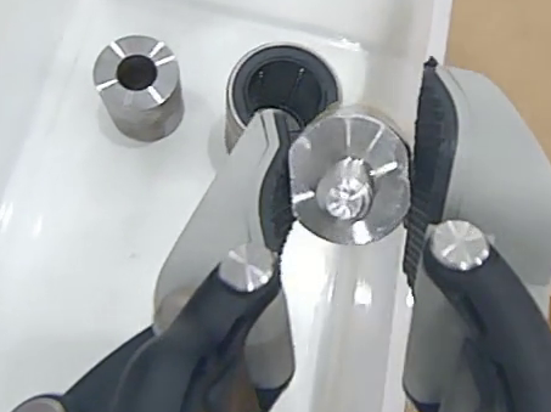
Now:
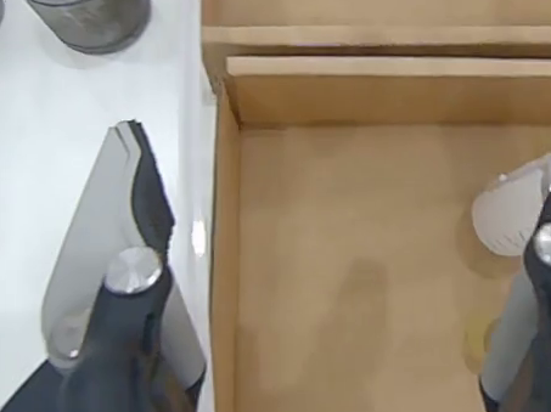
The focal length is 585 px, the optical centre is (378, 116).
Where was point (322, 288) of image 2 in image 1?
out of view
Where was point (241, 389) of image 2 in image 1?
out of view
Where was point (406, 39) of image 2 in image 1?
out of view
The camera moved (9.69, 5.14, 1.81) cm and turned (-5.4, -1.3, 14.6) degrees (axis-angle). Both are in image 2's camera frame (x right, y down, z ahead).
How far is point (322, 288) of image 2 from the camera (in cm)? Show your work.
Same point in image 1: out of view, so can't triangulate
Depth ≈ 28.4 cm
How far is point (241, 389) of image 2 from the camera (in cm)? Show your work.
Same point in image 1: out of view, so can't triangulate
Depth ≈ 26.6 cm
